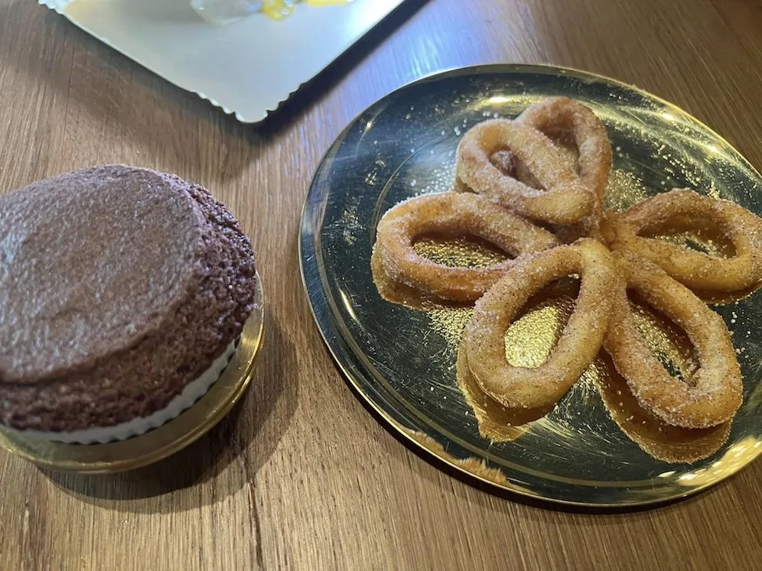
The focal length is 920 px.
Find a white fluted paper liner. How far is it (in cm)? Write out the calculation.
Pixel: (148, 420)
Edge pixels: (22, 433), (235, 352)
Size in the image = sqrt((235 - 22)**2 + (433 - 352)**2) = 228 px
Actual size ~ 7.0 cm
Distance from the camera = focal length * actual size / size in the image = 920 * 7.0 / 228 = 28.2 cm
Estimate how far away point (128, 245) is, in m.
0.273
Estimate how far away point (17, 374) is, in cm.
25.6
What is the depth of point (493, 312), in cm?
31.8
